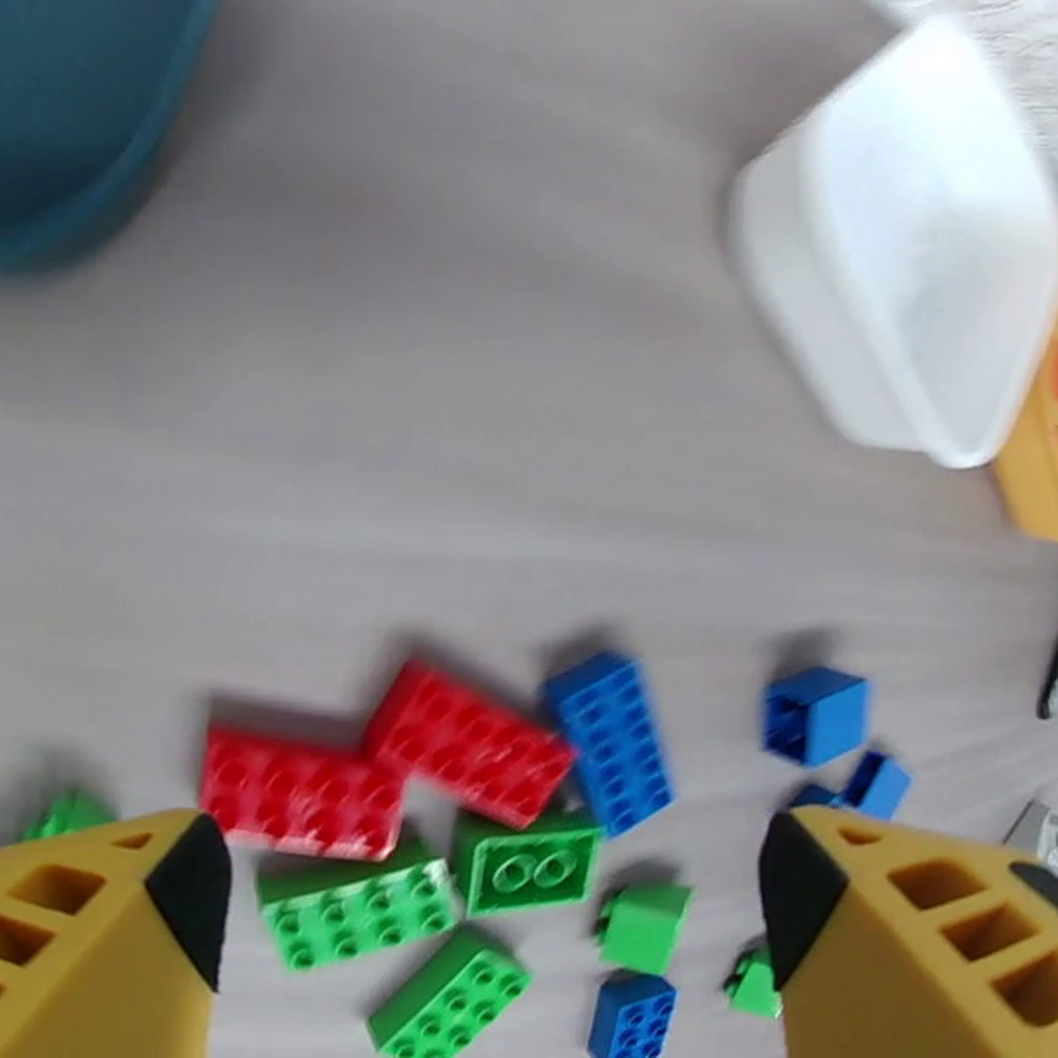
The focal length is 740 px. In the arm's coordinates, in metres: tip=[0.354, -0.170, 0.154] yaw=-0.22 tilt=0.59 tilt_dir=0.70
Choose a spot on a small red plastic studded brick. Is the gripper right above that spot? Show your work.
Small red plastic studded brick: at (437, 729)
Going straight down, the gripper lands at: (304, 657)
Offset right in the picture: about 0.038 m
Offset up in the picture: about -0.021 m
Picture right, in the arm's axes = (cos(yaw), sin(yaw)) = (cos(-0.22), sin(-0.22)) = (0.976, -0.218)
Picture up, in the arm's axes = (-sin(yaw), cos(yaw)) = (0.218, 0.976)
Move = offset right * picture right + offset up * picture up = 0.038 * (0.976, -0.218) + (-0.021) * (0.218, 0.976) = (0.033, -0.029) m
New position = tip + move = (0.354, -0.170) + (0.033, -0.029) = (0.387, -0.199) m
Length of the move = sqrt(0.033^2 + (-0.029)^2) = 0.044 m
Lined up (within 0.02 m)? 0.044 >= 0.02, so no
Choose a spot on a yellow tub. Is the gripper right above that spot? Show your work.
Yellow tub: at (1050, 489)
Going straight down, the gripper lands at: (304, 657)
Offset right in the picture: about 0.378 m
Offset up in the picture: about 0.060 m
Picture right, in the arm's axes = (cos(yaw), sin(yaw)) = (cos(-0.22), sin(-0.22)) = (0.976, -0.218)
Picture up, in the arm's axes = (-sin(yaw), cos(yaw)) = (0.218, 0.976)
Move = offset right * picture right + offset up * picture up = 0.378 * (0.976, -0.218) + 0.060 * (0.218, 0.976) = (0.382, -0.024) m
New position = tip + move = (0.354, -0.170) + (0.382, -0.024) = (0.736, -0.194) m
Length of the move = sqrt(0.382^2 + (-0.024)^2) = 0.383 m
Lined up (within 0.02 m)? 0.383 >= 0.02, so no
